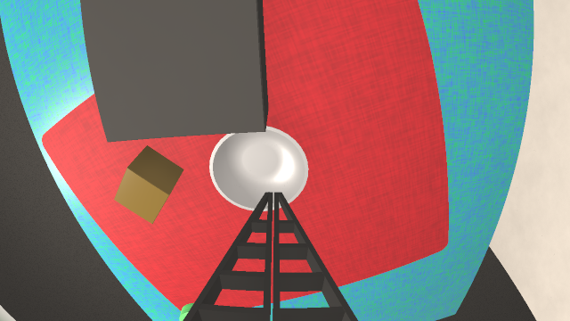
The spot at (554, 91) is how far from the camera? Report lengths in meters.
The spot at (554, 91) sits about 0.317 m away.
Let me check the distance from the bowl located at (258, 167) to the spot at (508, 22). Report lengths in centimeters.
~30.2 cm
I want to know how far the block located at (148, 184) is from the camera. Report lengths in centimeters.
About 22.3 cm.
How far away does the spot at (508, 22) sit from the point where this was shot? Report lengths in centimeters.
The camera is 19.5 cm from the spot at (508, 22).
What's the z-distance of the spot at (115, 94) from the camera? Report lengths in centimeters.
Looks like 17.5 cm.
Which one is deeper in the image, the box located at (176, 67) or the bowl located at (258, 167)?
The farther one is the bowl.
